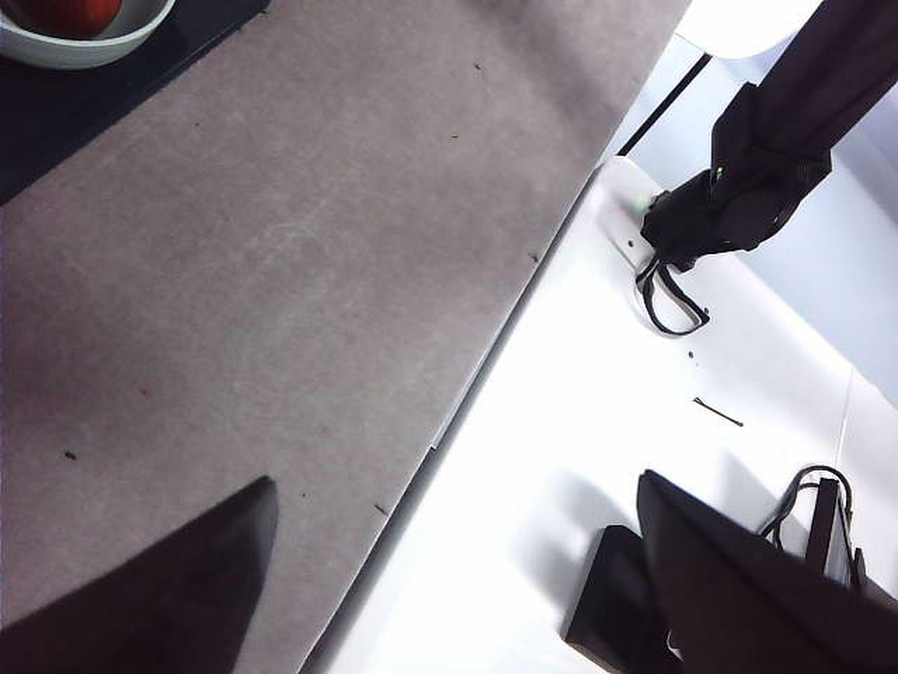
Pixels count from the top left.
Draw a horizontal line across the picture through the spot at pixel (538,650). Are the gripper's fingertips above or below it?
The gripper's fingertips appear above the spot at pixel (538,650) in the picture.
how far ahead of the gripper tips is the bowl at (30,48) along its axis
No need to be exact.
0.22 meters.
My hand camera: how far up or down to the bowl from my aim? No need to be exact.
Roughly 0.09 meters up.
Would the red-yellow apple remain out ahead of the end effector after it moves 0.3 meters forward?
No
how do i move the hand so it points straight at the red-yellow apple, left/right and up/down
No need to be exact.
Needs 0.19 meters to the left and 0.11 meters up to point at the red-yellow apple.
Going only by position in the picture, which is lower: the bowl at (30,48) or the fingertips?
In the picture, the fingertips appear lower than the bowl at (30,48).
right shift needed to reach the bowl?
No
